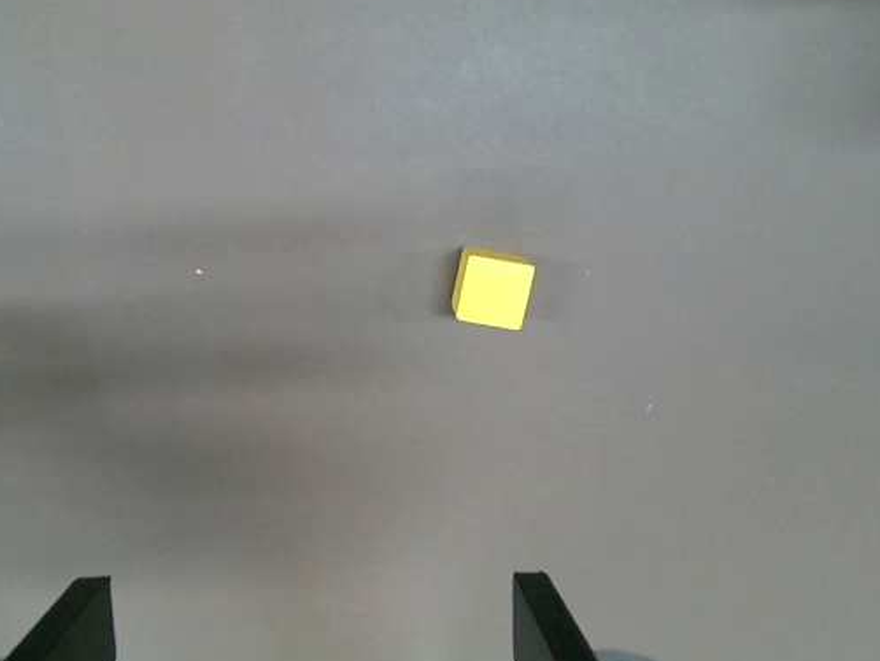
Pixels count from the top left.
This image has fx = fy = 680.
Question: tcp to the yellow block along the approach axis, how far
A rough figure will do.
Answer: Approx. 34 cm.

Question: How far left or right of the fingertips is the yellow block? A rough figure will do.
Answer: 12 cm to the right.

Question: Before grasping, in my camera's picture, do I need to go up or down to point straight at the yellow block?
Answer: Up.

